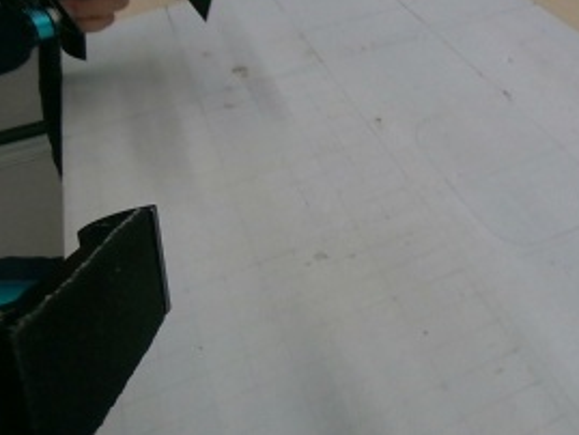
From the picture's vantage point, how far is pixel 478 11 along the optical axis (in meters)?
0.488

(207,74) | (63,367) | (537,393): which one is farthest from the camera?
(207,74)

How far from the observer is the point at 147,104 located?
0.445 meters

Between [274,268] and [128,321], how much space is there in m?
0.232

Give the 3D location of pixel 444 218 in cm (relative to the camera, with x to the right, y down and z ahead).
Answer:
(10.9, 0.1, 31.9)

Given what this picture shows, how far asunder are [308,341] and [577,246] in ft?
0.607

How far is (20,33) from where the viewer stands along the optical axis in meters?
0.391

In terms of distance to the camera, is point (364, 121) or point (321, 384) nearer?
point (321, 384)

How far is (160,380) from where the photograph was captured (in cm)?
27.4

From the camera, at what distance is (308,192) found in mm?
350

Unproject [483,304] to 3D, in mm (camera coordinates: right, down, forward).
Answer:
(117, 53, 274)

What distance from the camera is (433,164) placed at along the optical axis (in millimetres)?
352

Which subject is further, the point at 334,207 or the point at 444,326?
the point at 334,207

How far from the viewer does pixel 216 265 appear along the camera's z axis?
1.050ft

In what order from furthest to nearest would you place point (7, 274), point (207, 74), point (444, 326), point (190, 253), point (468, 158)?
point (207, 74) → point (7, 274) → point (468, 158) → point (190, 253) → point (444, 326)

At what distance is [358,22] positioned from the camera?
19.63 inches

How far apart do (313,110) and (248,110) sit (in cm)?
5.8

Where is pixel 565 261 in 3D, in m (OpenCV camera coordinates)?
(0.177, 0.028, 0.284)

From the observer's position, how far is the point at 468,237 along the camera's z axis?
306 millimetres

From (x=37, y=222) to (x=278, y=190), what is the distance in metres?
1.055

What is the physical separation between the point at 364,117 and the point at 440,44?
0.453ft

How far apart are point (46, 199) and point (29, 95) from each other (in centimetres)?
47.6

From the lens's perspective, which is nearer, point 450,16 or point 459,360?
point 459,360
